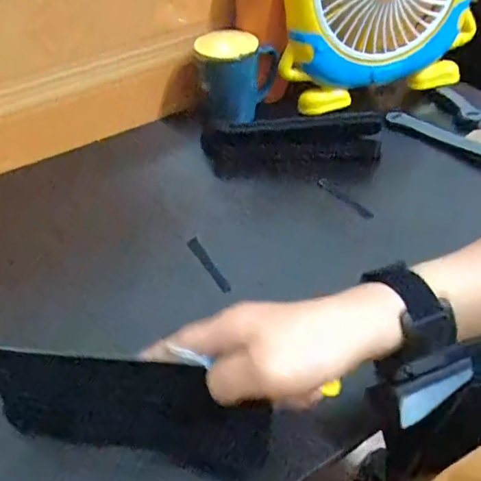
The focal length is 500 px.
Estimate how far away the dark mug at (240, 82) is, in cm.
62.1
